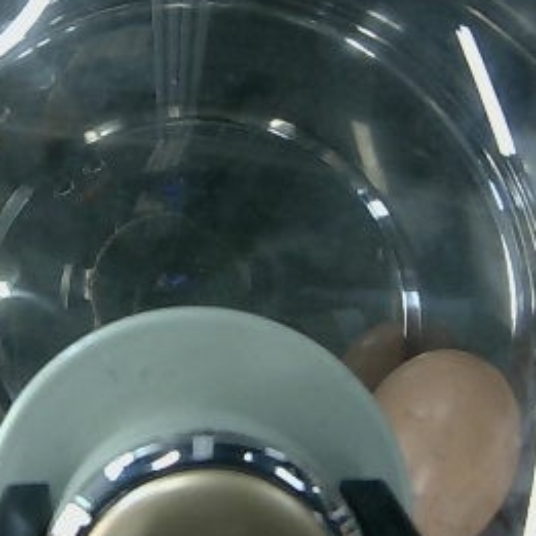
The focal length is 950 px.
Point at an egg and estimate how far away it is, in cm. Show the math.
Location: (448, 401)
Edge pixels: (430, 351), (485, 527)
Size in pixels = sqrt((485 - 430)**2 + (527 - 351)**2) = 184 px
True size ~ 4.7 cm
Distance from the camera = focal length * true size / size in pixels = 950 * 4.7 / 184 = 24.3 cm
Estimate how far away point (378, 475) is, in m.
0.15
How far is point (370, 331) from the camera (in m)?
0.26
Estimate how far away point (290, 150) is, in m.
0.26
